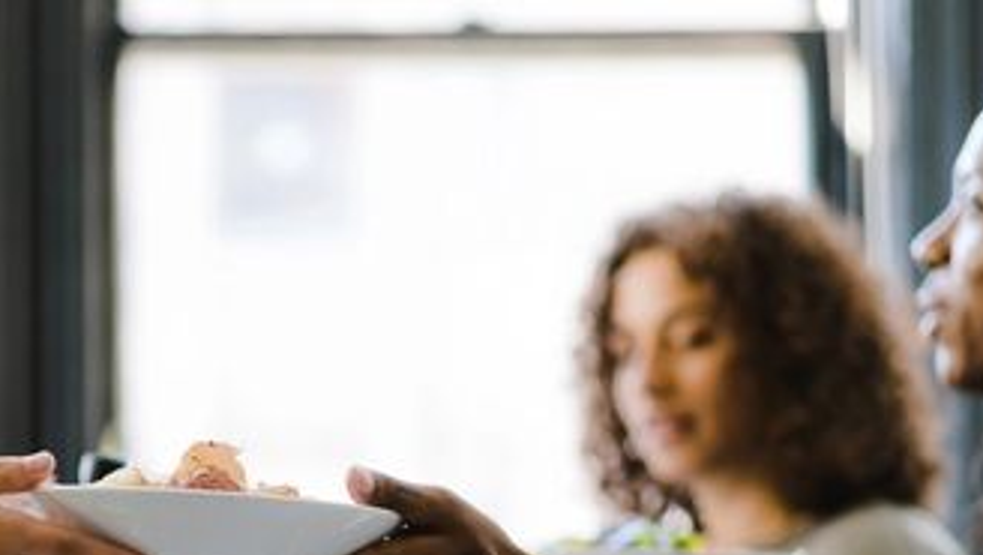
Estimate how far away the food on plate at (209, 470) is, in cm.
167.9
